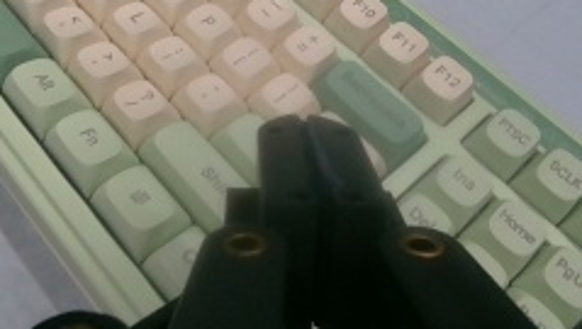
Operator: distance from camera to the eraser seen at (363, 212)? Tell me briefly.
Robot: I can't find the eraser in this picture.
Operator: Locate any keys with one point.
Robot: (147, 37)
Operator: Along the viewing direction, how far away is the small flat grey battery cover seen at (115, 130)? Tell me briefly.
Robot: The camera can't see the small flat grey battery cover from here.
